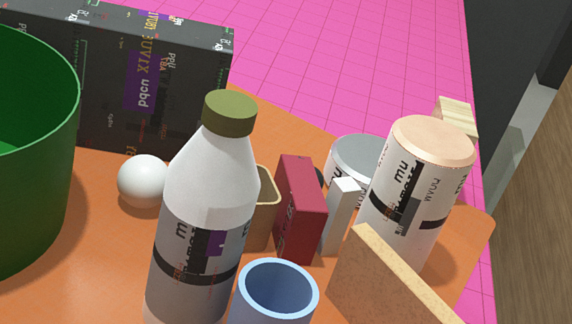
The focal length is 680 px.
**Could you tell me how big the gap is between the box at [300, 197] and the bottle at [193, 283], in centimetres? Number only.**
6.5

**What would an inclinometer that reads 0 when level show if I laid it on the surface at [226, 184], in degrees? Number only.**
66

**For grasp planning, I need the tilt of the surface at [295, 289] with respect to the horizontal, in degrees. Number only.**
90

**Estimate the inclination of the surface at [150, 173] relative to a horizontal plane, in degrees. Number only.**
34

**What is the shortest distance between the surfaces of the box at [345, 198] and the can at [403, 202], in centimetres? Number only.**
1.0

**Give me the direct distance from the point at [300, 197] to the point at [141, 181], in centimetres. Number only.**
12.2

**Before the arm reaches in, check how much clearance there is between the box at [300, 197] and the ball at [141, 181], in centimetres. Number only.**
8.4

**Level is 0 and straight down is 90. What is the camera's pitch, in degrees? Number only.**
33

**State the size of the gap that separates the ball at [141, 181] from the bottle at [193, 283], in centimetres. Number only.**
6.9

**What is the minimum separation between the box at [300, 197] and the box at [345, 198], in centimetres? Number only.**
0.5

